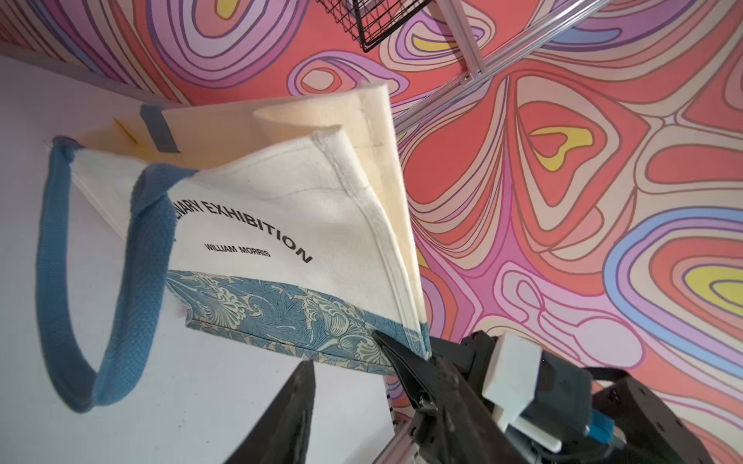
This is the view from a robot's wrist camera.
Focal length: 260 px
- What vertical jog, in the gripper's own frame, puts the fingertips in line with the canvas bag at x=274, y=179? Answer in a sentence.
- Aligning the fingers with the canvas bag at x=274, y=179, as seen in the wrist camera, takes a vertical move of 2.0 inches up.
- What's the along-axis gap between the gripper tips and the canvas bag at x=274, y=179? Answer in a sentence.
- The forward distance from the fingertips along the tool axis to the canvas bag at x=274, y=179 is 2.5 inches.
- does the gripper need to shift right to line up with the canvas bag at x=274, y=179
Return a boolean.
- false
